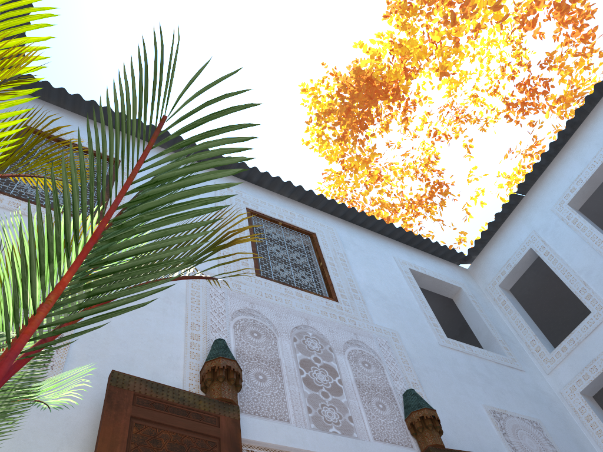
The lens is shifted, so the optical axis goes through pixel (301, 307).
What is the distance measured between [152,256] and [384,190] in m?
8.25

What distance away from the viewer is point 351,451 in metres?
2.52

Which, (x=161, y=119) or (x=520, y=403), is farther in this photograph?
(x=520, y=403)

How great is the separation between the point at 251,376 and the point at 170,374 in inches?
16.7

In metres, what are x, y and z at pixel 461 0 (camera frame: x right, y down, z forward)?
(2.73, -5.23, 8.78)

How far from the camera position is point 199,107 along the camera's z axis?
0.91 meters

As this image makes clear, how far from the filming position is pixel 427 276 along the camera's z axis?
16.0ft

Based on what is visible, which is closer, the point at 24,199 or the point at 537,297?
the point at 24,199

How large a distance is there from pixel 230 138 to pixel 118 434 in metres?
1.30

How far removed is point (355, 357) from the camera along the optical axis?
10.5ft

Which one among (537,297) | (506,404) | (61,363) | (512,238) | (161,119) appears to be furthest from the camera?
(537,297)

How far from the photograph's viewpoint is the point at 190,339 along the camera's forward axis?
262 cm

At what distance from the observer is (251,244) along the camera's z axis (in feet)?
12.2

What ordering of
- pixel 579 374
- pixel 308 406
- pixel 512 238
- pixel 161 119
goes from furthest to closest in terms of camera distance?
pixel 512 238 → pixel 579 374 → pixel 308 406 → pixel 161 119

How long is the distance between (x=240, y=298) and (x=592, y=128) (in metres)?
3.65

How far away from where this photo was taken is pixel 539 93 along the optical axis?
9842 mm

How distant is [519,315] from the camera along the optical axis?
475 centimetres

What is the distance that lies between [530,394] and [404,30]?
6.83m

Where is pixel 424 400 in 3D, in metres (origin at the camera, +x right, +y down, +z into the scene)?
(0.72, 0.54, 3.00)

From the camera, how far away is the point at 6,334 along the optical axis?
0.76 m

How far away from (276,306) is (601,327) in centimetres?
260

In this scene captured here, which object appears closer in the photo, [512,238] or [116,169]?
[116,169]

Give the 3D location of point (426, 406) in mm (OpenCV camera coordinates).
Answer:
(705, 560, 2919)
